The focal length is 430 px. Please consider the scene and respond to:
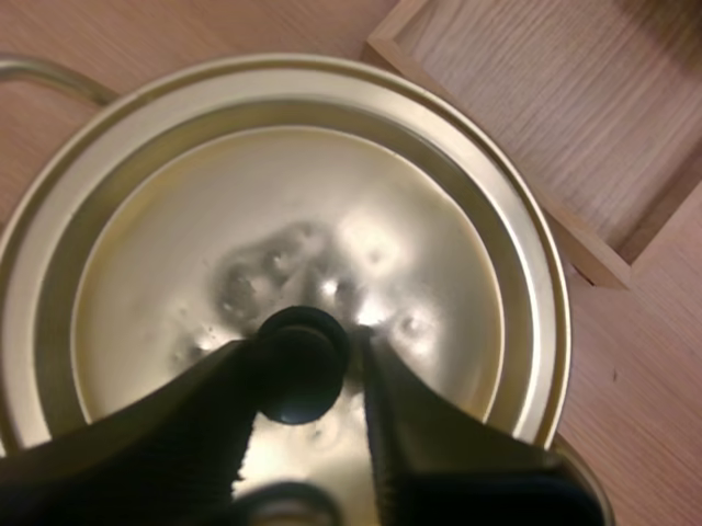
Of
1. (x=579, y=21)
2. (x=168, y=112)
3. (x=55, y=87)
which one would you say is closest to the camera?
(x=168, y=112)

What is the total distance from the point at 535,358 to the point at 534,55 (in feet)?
0.469

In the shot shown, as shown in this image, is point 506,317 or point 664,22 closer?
point 506,317

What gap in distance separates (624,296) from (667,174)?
0.063 m

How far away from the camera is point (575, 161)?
201mm

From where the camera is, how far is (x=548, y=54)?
0.196 meters

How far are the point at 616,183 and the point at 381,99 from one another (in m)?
0.142

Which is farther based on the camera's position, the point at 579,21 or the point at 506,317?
the point at 579,21

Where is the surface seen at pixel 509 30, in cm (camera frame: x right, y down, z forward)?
(6.9, -10.6, 19.3)

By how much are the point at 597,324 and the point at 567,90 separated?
11.7 centimetres

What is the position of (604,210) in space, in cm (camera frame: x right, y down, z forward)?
(11.9, -2.5, 20.4)

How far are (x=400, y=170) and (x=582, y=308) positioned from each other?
0.136 metres

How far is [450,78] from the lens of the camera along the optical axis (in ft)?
0.626

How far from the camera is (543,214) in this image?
0.429 ft

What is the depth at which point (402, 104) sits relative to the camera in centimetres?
12.6

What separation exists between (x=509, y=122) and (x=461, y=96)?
0.084 feet

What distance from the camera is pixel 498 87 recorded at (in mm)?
194

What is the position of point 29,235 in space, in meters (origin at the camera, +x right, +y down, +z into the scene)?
(-0.091, -0.007, 0.117)

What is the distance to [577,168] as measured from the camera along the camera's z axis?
0.660 feet

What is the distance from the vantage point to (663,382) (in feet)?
0.727

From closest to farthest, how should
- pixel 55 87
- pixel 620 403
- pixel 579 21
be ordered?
pixel 55 87, pixel 579 21, pixel 620 403

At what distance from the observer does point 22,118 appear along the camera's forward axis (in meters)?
0.175

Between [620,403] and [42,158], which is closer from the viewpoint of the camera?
[42,158]
